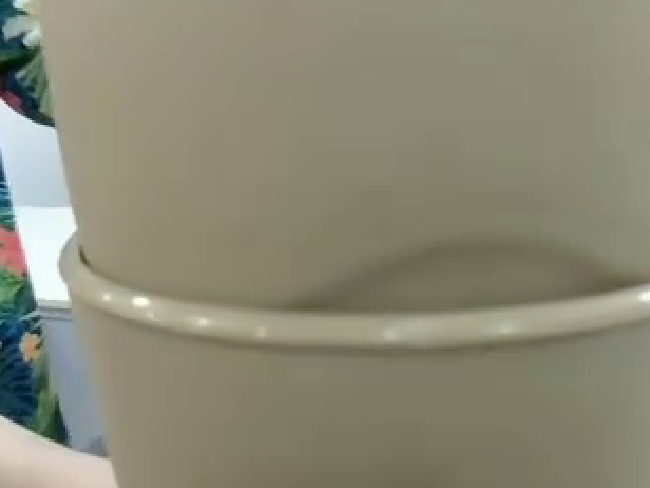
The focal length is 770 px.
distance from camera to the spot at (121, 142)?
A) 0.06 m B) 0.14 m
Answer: A
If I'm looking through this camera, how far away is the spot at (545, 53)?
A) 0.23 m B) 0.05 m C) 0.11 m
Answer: B
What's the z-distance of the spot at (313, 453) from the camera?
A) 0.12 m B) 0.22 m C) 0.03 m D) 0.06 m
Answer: D
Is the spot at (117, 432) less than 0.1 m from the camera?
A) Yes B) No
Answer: A
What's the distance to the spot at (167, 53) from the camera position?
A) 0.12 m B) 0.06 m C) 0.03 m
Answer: B
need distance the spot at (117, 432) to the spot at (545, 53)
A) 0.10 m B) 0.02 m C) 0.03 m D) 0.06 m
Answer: D
